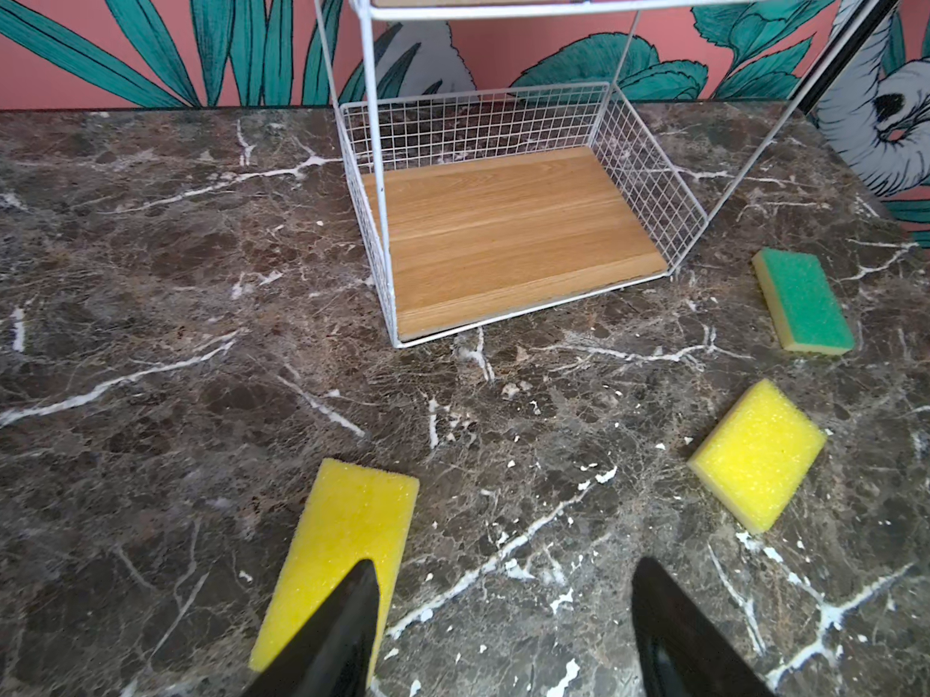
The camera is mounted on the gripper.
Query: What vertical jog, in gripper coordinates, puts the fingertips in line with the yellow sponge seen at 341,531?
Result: down by 0.132 m
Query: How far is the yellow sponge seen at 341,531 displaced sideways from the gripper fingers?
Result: left by 0.102 m
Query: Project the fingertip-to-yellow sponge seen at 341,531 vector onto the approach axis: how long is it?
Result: 0.127 m
